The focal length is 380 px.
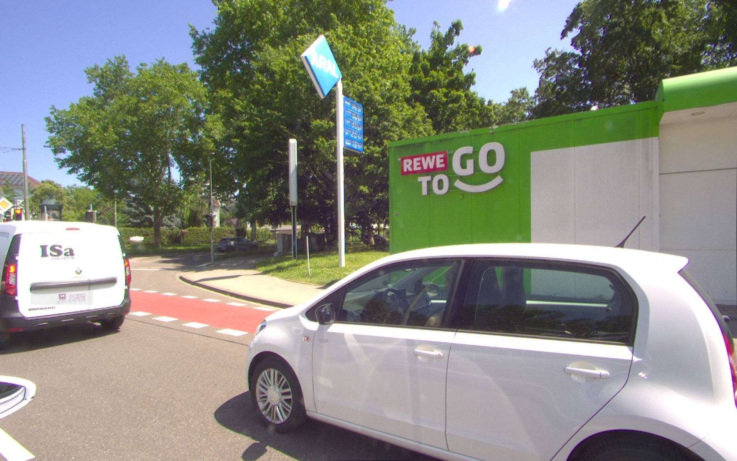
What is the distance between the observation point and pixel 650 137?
285 inches

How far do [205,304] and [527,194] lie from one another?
7.84 metres

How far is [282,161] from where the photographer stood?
2319 cm

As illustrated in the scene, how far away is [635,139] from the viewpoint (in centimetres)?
736

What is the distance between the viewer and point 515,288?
105 inches

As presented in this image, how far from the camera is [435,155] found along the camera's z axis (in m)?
9.45

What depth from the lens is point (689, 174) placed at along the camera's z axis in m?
7.10

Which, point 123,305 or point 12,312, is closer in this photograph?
point 12,312

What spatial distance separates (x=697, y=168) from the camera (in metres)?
7.04

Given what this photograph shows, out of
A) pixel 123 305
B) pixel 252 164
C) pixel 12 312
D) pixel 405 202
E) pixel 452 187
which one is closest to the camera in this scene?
pixel 12 312

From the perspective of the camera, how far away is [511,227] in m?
8.61

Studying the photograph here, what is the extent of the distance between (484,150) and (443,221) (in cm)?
190

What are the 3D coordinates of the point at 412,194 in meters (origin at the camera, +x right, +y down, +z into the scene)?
(1.15, -1.10, 9.93)

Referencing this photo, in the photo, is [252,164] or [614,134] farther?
[252,164]

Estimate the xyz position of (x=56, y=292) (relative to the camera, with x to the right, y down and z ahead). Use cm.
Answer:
(-455, 76, 549)

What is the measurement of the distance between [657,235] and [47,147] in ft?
143

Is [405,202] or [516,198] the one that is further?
[405,202]

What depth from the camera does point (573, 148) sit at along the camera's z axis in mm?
7910

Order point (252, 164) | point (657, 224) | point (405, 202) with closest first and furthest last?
point (657, 224)
point (405, 202)
point (252, 164)

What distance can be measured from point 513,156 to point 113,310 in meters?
8.28

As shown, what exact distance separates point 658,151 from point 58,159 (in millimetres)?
48532

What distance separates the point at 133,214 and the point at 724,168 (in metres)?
67.2

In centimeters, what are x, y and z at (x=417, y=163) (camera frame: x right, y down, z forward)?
(124, -184, 975)
